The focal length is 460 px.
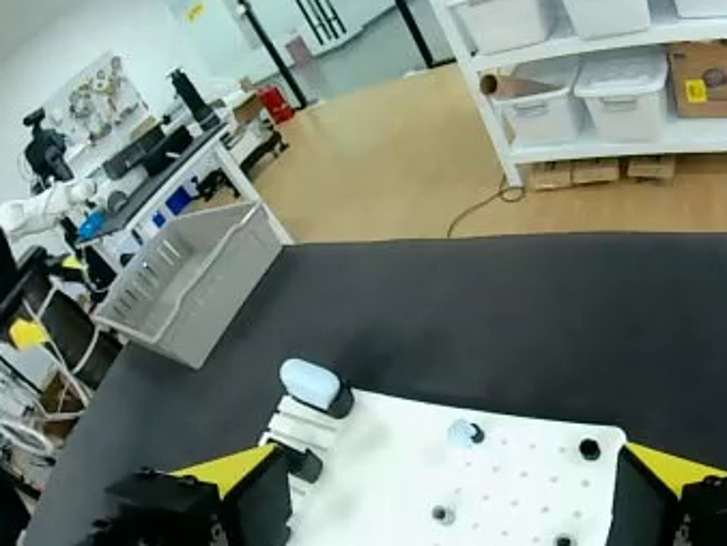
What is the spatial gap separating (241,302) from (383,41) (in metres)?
3.68

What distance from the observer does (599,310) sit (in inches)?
12.16

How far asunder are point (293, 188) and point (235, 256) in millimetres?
2540

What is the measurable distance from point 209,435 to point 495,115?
149.5 centimetres

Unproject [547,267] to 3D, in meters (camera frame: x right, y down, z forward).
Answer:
(0.157, -0.005, 0.369)

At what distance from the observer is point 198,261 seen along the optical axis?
2.657 feet

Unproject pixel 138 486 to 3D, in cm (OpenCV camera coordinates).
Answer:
(-4.5, 3.8, 7.2)

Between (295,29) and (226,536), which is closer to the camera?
(226,536)

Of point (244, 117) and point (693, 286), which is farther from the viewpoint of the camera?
point (244, 117)

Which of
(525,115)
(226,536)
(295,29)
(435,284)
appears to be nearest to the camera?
(226,536)

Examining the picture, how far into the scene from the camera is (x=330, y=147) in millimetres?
3238

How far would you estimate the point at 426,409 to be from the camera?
324 millimetres

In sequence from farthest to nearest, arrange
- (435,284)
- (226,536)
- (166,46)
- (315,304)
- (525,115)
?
(166,46)
(525,115)
(315,304)
(435,284)
(226,536)

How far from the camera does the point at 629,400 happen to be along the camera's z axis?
0.812 feet

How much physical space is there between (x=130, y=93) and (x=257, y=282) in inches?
178.20

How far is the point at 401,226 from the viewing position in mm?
2007

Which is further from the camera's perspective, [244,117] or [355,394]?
[244,117]

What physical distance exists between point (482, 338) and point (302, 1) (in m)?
4.24

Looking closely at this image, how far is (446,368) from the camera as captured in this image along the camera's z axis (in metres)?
0.35

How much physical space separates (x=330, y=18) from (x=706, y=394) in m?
4.26

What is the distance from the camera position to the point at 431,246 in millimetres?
476

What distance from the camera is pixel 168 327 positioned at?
0.51 metres

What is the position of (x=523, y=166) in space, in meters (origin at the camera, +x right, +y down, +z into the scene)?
(0.649, -0.450, 1.770)
